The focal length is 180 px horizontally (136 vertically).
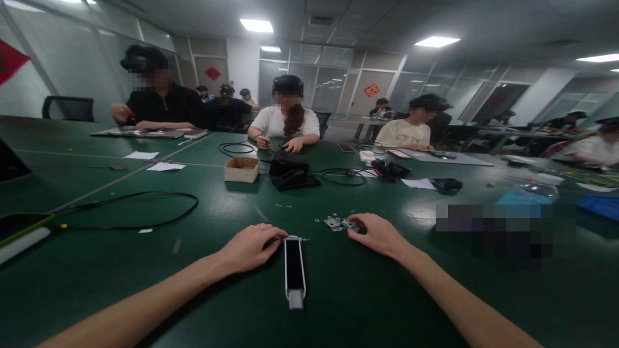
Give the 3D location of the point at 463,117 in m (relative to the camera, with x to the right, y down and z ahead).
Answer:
(5.263, -2.643, 6.758)

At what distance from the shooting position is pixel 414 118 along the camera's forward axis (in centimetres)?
134.1

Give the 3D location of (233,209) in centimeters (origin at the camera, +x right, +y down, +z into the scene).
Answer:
(-19.7, 12.1, 44.2)

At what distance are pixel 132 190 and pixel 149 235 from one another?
231 millimetres

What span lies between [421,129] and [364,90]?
4.834 meters

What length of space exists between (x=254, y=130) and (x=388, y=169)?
798 mm

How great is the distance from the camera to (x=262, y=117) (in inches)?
44.98

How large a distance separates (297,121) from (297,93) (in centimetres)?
21.4

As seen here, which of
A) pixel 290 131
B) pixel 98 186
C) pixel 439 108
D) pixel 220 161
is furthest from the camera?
pixel 439 108

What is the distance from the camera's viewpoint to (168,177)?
0.537 m

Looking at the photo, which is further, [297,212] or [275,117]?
[275,117]

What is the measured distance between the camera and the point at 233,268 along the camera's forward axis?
26.2cm

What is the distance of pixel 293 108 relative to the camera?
108.5 cm

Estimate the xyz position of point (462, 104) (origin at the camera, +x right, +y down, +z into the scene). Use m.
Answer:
(5.656, -3.525, 7.308)

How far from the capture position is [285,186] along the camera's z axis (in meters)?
0.565

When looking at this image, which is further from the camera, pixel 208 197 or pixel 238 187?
pixel 238 187

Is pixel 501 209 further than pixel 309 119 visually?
No

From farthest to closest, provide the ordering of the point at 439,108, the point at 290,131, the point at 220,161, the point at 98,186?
the point at 439,108, the point at 290,131, the point at 220,161, the point at 98,186

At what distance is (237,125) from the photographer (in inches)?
101.38

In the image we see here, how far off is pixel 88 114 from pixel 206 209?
2.173 m

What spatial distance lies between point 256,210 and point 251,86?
5.284m

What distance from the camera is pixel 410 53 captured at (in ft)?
15.915

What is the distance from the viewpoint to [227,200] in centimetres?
47.5
